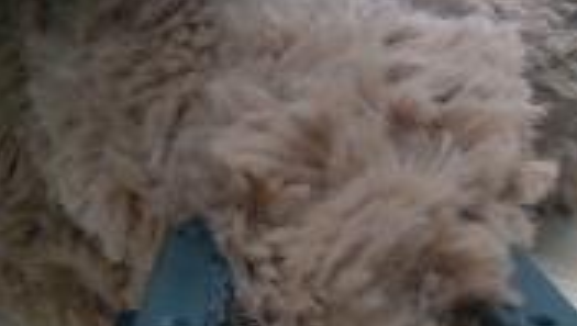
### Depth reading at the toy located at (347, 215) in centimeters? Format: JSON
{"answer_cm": 8.5}

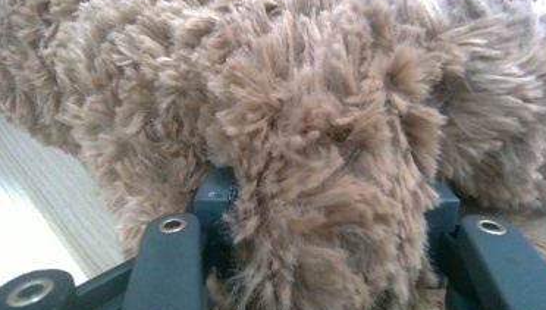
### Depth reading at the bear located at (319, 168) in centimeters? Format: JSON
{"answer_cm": 7.0}

